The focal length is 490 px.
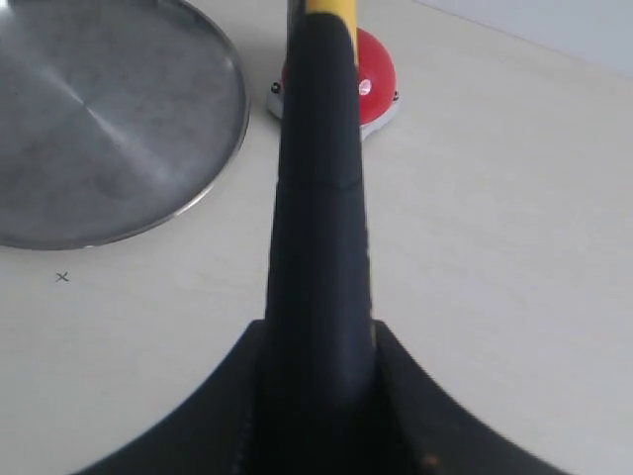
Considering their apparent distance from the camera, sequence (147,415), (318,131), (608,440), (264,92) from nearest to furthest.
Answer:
(318,131) < (147,415) < (608,440) < (264,92)

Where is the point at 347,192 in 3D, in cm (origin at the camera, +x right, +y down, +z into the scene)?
(0.6, -0.5, 9.5)

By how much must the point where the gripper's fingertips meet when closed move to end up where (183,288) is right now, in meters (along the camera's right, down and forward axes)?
(-0.094, 0.015, 0.223)

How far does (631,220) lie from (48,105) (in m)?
0.490

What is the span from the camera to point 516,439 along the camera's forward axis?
327 millimetres

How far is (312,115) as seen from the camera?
10.2cm

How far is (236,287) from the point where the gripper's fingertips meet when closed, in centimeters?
23.5

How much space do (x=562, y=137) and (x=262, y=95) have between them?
0.900ft

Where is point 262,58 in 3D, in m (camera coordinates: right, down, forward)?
(-0.048, -0.145, 0.444)

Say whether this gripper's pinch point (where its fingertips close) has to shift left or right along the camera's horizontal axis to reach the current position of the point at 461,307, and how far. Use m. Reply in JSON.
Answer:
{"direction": "right", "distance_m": 0.107}

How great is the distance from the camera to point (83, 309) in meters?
0.328

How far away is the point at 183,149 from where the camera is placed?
0.388 m

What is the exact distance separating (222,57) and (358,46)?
12.9 centimetres

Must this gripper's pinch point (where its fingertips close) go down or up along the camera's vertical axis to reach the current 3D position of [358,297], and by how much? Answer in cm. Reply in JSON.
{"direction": "up", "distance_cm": 2.0}

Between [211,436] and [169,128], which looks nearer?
[211,436]

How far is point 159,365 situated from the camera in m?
0.319

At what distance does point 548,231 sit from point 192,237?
285mm

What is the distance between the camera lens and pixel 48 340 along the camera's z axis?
1.039 ft

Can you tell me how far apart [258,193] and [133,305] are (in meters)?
0.122

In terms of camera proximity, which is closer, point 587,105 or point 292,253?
point 292,253

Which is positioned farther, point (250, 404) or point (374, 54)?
point (374, 54)

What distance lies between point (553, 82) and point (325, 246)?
1.549 feet

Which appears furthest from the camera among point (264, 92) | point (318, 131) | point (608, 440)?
point (264, 92)

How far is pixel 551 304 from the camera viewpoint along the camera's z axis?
37.4 cm

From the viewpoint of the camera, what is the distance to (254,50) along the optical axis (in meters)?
0.446

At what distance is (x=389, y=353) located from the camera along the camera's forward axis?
0.097m

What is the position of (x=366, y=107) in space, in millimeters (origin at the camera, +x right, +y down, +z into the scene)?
(39, -84, 368)
